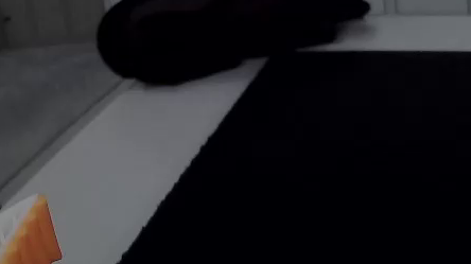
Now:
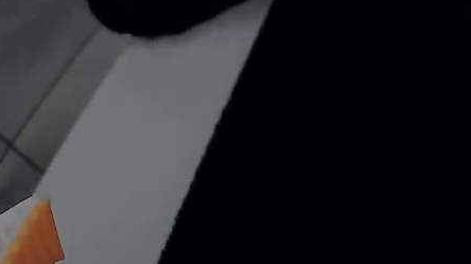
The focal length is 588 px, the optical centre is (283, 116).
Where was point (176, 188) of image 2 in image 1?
[161, 189]
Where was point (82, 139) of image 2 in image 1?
[77, 151]
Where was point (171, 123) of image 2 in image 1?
[161, 145]
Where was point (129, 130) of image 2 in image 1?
[122, 148]
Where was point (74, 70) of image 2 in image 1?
[55, 147]
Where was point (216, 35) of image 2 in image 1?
[209, 89]
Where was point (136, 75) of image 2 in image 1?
[132, 111]
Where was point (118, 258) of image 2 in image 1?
[100, 235]
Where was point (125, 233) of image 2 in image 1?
[110, 218]
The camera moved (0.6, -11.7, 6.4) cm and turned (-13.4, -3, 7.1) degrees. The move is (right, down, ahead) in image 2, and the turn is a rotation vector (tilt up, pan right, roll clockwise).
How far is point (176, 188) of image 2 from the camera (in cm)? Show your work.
In image 1: (161, 189)
Lens distortion: small
Corrected for the turn = (161, 189) rotated by (13.4, 3, -7.1) degrees = (195, 64)
Parallax in y = 64 - 188 = -124 px
Pixels from centre = 64 - 116 = -52 px
Depth = (focal length · move down - pixels from centre · move ahead) / parallax = (588 · (-11.7) - (-52) · 6.4) / (-124) = (-6879.6 - (-332.8)) / (-124) = -6546.8 / (-124) = 52.8 cm
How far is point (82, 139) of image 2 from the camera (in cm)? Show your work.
In image 1: (77, 151)
Lens distortion: too large to triangulate
Depth by eye ≈ 64.3 cm
